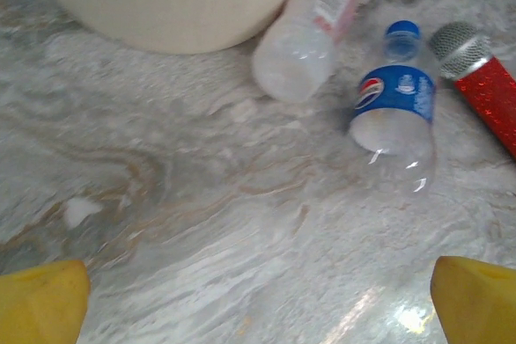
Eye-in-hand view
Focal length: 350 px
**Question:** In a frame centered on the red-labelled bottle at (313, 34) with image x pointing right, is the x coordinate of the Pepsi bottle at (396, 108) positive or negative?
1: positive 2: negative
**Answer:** 1: positive

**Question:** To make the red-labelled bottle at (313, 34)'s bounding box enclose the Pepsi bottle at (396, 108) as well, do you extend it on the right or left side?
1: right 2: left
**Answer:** 1: right

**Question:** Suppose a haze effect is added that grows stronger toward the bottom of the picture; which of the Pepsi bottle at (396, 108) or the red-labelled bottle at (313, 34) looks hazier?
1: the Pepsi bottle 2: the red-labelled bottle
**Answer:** 1: the Pepsi bottle

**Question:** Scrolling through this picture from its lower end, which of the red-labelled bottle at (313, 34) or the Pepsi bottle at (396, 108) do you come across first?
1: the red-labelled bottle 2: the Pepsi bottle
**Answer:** 2: the Pepsi bottle

